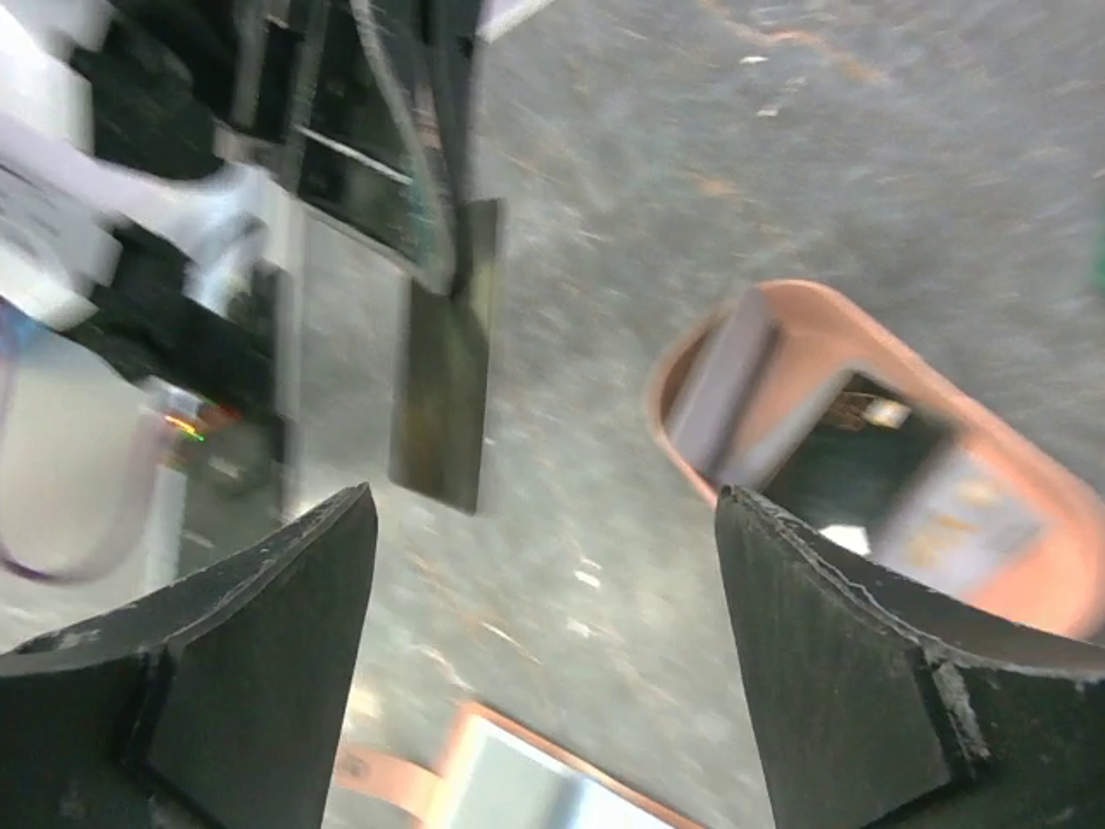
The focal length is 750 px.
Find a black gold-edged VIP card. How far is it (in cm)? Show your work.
Pixel: (843, 482)
Opposite edges: (816, 427), (905, 495)
Span in pixels = sqrt((905 - 816)^2 + (495 - 427)^2) = 112 px
True span: about 4.7 cm
Distance from the camera = focal length * true span / span in pixels = 750 * 4.7 / 112 = 31.5 cm
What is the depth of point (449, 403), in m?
0.210
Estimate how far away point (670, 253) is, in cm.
43.4
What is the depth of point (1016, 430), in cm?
30.9
